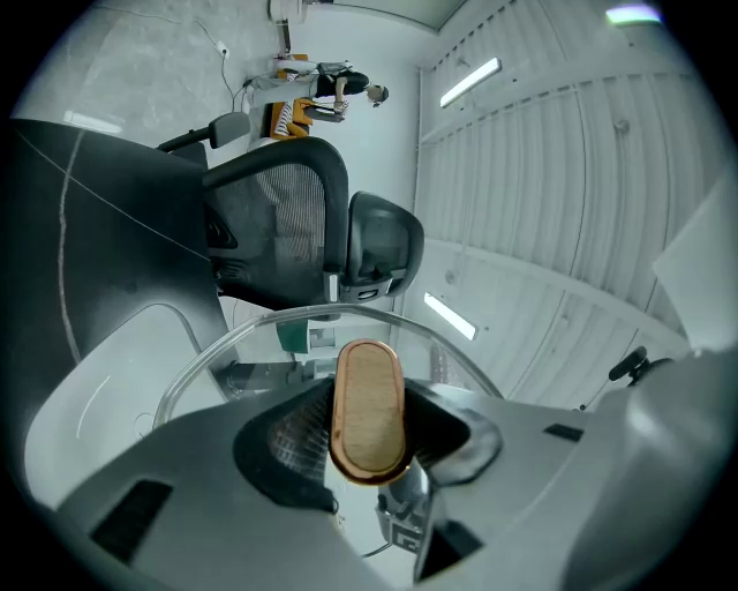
Q: camera to the spot at <324, 300> distance pls
Options: 28.5 in | 17.6 in | 46.2 in | 10.8 in
A: 17.6 in
Q: I'd like the distance from the camera to the spot at <447, 246>.
Options: 194.5 in | 95.8 in | 802.0 in | 395.0 in
A: 95.8 in
Q: depth check: the spot at <261, 179> vs the spot at <368, 389>, which is farther
Options: the spot at <368, 389> | the spot at <261, 179>
A: the spot at <261, 179>
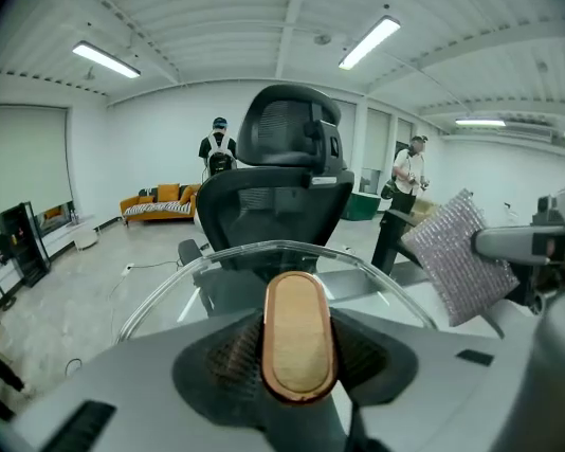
Q: camera to the spot at <356, 161> distance pls
Options: 86.4 in | 127.0 in
A: 127.0 in
Q: I'd like the distance from the camera to the spot at <371, 187>.
Options: 54.7 in | 143.8 in | 88.7 in | 233.1 in
A: 143.8 in
Q: depth check: the spot at <418, 130> vs the spot at <235, 222>, which is farther
Options: the spot at <418, 130> | the spot at <235, 222>
A: the spot at <418, 130>
